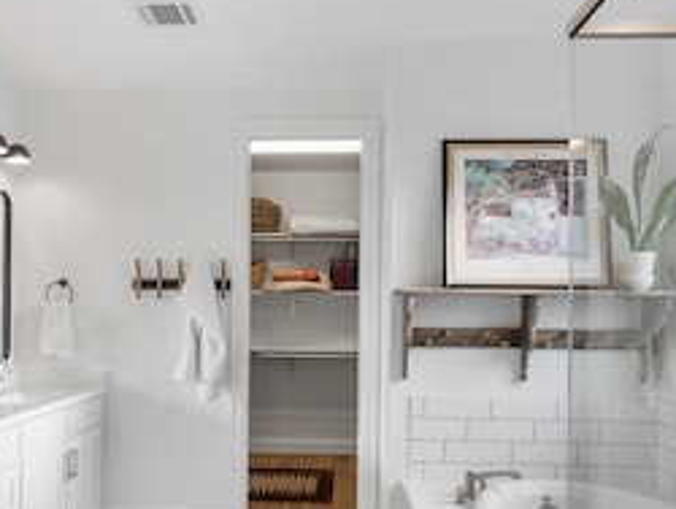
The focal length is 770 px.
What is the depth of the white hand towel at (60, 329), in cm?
393.0
